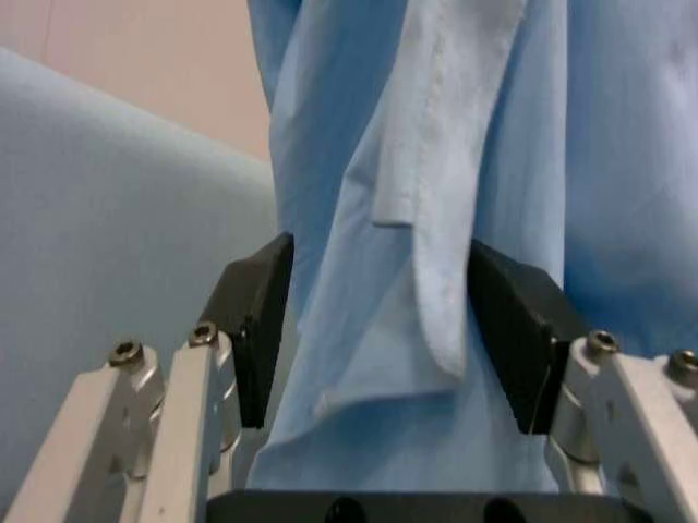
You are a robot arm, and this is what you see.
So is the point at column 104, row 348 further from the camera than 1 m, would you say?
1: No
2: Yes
1
